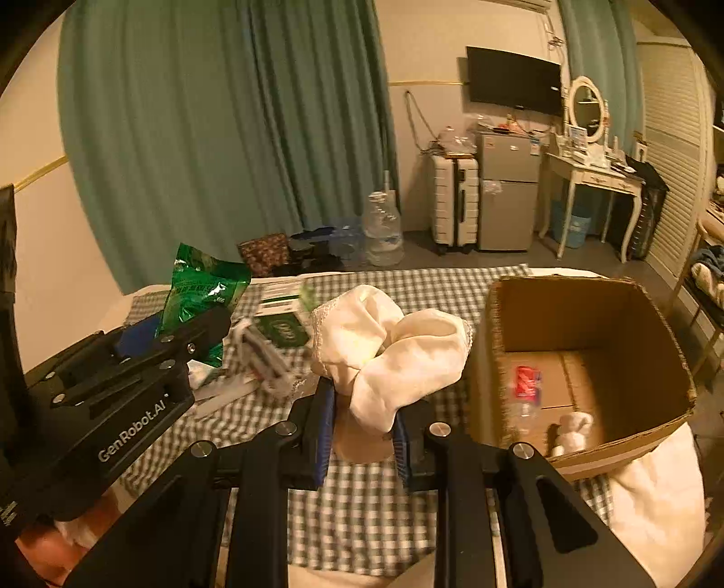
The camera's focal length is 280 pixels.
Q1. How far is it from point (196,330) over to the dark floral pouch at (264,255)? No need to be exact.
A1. 174 centimetres.

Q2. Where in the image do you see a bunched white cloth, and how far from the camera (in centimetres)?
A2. (389,348), 10 centimetres

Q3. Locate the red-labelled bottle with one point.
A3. (525,385)

